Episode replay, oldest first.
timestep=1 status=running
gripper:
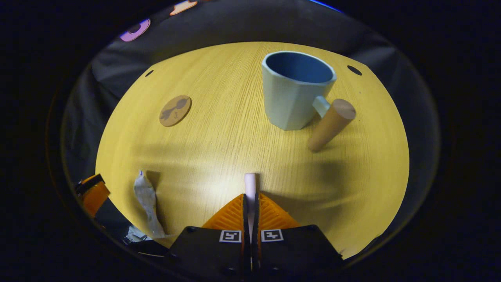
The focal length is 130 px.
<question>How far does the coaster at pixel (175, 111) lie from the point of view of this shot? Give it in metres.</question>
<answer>0.212</answer>
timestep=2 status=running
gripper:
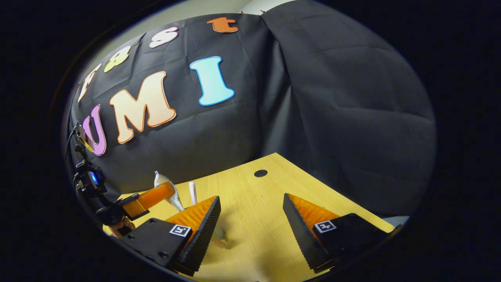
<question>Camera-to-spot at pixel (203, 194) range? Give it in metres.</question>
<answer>0.402</answer>
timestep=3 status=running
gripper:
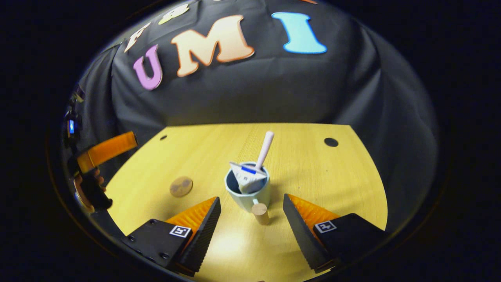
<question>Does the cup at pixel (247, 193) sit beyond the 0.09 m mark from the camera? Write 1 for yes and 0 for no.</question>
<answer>1</answer>
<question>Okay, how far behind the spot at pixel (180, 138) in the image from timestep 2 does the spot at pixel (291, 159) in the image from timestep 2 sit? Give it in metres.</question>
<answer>0.247</answer>
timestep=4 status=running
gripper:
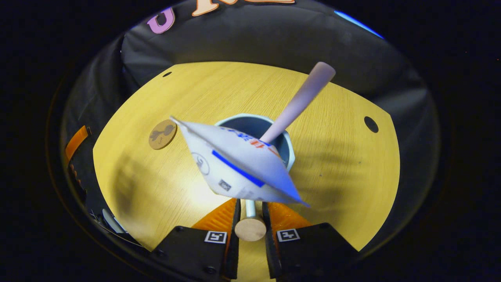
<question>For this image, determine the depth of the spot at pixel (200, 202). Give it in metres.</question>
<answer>0.159</answer>
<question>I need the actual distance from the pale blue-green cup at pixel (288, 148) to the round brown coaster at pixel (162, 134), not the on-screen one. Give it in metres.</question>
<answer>0.267</answer>
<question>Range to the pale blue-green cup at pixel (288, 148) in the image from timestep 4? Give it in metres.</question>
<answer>0.089</answer>
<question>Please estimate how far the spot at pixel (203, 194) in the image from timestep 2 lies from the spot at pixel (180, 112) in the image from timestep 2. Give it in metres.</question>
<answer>0.401</answer>
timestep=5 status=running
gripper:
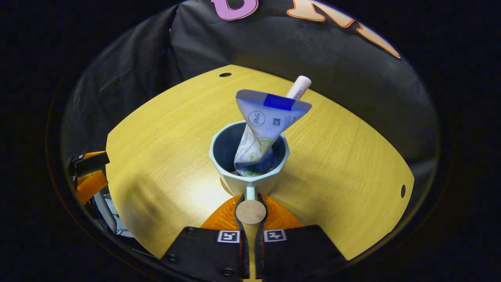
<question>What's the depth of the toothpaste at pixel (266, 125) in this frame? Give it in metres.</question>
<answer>0.086</answer>
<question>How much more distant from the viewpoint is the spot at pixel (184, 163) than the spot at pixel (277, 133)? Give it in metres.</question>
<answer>0.128</answer>
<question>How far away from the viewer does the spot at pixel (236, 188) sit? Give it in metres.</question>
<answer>0.117</answer>
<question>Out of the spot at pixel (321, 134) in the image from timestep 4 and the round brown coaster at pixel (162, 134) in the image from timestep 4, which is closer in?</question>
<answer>spot at pixel (321, 134) in the image from timestep 4</answer>
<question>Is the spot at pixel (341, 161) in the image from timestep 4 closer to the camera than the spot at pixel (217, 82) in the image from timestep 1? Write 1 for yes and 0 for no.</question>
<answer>1</answer>
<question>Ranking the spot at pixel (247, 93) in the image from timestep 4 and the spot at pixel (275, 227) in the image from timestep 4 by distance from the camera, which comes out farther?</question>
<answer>spot at pixel (247, 93) in the image from timestep 4</answer>
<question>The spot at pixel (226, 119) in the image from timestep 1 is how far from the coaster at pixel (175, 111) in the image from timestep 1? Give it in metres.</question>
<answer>0.117</answer>
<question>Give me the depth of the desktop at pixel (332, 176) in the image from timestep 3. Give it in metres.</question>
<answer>0.253</answer>
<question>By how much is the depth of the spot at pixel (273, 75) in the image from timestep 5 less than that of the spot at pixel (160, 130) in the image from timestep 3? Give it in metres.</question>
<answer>0.265</answer>
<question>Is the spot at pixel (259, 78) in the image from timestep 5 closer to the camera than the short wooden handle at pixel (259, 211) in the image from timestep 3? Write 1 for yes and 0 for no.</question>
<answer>0</answer>
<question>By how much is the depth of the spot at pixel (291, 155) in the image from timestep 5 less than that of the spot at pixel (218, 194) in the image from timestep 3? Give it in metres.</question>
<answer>0.055</answer>
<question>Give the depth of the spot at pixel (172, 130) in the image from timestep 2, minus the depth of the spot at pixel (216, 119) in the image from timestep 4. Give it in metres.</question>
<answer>0.238</answer>
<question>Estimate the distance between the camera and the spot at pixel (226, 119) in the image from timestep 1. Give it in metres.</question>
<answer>0.194</answer>
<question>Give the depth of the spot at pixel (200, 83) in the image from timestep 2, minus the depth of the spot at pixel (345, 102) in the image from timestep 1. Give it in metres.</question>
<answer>0.422</answer>
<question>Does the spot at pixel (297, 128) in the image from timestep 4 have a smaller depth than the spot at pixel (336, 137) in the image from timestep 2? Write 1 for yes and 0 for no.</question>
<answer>1</answer>
